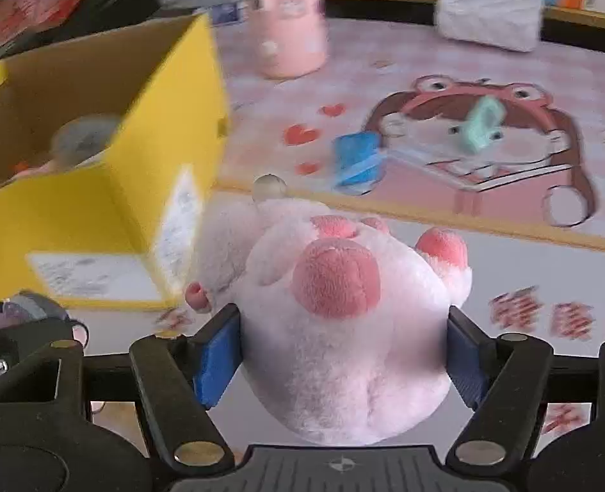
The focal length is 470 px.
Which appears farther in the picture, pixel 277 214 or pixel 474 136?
pixel 474 136

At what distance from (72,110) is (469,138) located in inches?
14.95

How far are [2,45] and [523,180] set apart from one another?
0.851m

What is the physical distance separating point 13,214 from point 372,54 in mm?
427

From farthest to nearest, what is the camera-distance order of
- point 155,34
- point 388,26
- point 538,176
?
point 388,26, point 155,34, point 538,176

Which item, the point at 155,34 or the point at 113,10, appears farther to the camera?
the point at 113,10

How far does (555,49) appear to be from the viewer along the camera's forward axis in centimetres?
48.9

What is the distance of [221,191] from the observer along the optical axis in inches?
14.96

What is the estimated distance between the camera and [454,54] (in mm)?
498

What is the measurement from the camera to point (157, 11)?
2.563 feet

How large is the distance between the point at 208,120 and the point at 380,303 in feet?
1.010

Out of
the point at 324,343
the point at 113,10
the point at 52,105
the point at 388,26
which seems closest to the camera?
the point at 324,343

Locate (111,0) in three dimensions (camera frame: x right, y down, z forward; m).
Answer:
(-0.345, -0.417, 0.710)

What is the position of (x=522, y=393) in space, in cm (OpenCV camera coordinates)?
(3.5, 2.5, 7.0)

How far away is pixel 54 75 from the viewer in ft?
1.329

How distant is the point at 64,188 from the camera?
229 mm

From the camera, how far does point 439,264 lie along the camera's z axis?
0.128 m

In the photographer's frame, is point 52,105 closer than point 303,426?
No

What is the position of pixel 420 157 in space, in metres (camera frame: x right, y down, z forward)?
(0.095, -0.071, 0.376)

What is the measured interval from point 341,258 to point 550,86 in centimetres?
44.1

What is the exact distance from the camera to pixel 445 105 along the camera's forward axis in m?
0.426

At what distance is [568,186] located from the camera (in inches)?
12.88

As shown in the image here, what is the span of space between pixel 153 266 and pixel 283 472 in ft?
0.761
